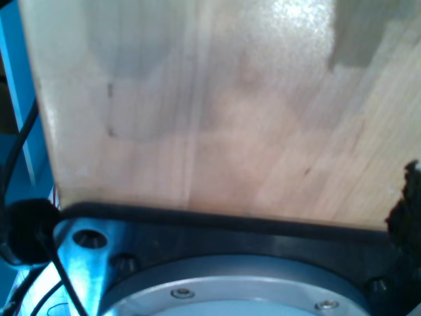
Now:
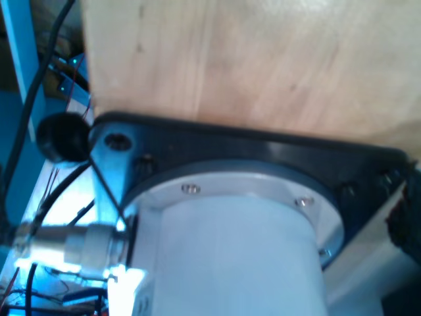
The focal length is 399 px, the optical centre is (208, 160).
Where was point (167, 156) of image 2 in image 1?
[152, 253]
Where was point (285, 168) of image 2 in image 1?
[300, 265]
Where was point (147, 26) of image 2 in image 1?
[118, 106]
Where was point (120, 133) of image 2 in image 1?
[91, 229]
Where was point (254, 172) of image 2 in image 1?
[262, 274]
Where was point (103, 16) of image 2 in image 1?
[62, 96]
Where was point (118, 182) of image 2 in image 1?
[93, 283]
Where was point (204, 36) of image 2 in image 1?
[192, 116]
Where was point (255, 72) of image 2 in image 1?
[258, 156]
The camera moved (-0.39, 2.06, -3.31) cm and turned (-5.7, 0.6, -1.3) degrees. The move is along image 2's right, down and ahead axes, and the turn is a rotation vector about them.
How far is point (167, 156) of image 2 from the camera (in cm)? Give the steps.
In image 1: (152, 253)
Lens distortion: small
With the camera's turn undone = (152, 253) rotated by (5.7, -0.6, 1.3) degrees = (147, 211)
Disparity in y = 211 - 156 = 55 px
Pixels from centre = 211 - 160 = 51 px
Depth = (focal length × move down - pixels from centre × move ahead) / disparity = (399 × 2.06 - 51 × (-3.31)) / 55 = (821.94 - (-168.81)) / 55 = 990.75 / 55 = 18.0 cm
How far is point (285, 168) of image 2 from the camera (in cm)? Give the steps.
In image 1: (300, 265)
Lens distortion: small
With the camera's turn undone = (300, 265) rotated by (5.7, -0.6, 1.3) degrees = (292, 225)
Disparity in y = 225 - 168 = 57 px
Pixels from centre = 225 - 160 = 65 px
Depth = (focal length × move down - pixels from centre × move ahead) / disparity = (399 × 2.06 - 65 × (-3.31)) / 57 = (821.94 - (-215.15)) / 57 = 1037.09 / 57 = 18.2 cm
